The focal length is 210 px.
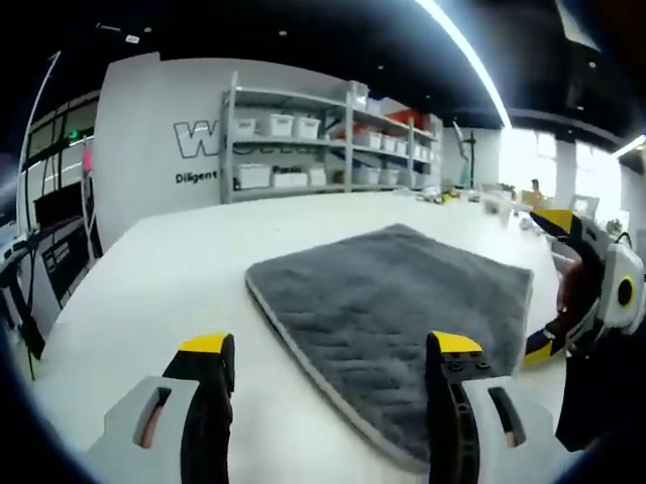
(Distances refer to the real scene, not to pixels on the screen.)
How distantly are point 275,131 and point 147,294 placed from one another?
7.076ft

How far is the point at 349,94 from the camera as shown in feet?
7.63

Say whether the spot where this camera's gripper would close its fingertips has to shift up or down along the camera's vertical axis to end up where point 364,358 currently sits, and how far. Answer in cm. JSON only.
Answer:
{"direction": "down", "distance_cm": 3.8}

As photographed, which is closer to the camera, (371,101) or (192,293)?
(192,293)

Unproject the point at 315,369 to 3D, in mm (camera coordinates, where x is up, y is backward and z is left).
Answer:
(-92, -134, 8)

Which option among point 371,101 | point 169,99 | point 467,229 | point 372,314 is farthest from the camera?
point 371,101

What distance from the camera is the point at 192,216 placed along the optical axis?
28.10 inches

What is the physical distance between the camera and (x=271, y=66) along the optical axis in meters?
2.20

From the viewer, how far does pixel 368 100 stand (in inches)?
107.19

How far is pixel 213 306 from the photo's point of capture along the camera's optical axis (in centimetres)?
21.4

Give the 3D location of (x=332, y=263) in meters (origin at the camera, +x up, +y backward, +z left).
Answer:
(-0.032, -0.305, -0.008)

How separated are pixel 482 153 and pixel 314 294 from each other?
5.98 meters

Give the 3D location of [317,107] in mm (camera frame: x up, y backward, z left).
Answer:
(1787, -2456, 124)

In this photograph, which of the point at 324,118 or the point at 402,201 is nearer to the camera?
the point at 402,201

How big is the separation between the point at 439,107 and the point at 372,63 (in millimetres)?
2346

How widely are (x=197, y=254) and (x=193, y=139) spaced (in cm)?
244.7

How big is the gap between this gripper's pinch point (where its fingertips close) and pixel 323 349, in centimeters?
4.5

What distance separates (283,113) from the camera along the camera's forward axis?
247.7cm

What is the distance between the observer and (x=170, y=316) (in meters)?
0.18

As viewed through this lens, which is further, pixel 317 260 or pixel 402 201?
pixel 402 201

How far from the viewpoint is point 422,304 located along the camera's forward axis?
0.21 meters

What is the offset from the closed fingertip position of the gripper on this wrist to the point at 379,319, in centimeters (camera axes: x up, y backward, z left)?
(-2.3, -6.4, -5.2)

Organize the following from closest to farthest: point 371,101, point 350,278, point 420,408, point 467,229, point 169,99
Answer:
point 420,408, point 350,278, point 467,229, point 169,99, point 371,101

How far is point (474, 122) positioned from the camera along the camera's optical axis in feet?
12.45

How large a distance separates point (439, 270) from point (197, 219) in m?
0.74

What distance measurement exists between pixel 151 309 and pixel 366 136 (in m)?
3.23

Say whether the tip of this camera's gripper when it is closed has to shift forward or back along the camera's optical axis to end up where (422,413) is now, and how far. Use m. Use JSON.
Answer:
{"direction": "back", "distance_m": 0.036}
